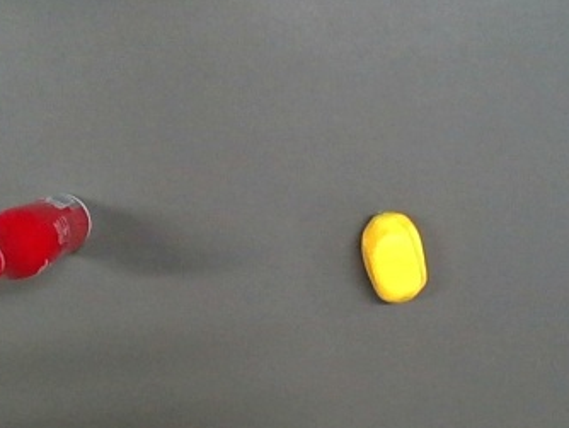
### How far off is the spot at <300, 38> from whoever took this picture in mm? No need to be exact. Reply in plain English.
Depth: 572 mm.

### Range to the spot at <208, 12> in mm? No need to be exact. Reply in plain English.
The spot at <208, 12> sits about 565 mm away.

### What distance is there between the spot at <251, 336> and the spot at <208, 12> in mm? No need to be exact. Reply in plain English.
My estimate is 287 mm.

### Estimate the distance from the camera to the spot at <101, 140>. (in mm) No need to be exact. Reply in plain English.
It's 574 mm away.

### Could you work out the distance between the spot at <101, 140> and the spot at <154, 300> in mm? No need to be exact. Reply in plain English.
The distance is about 149 mm.

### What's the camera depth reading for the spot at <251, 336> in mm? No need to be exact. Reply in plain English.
Roughly 604 mm from the viewpoint.

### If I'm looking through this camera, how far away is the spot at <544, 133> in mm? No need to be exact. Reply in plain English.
594 mm, roughly.

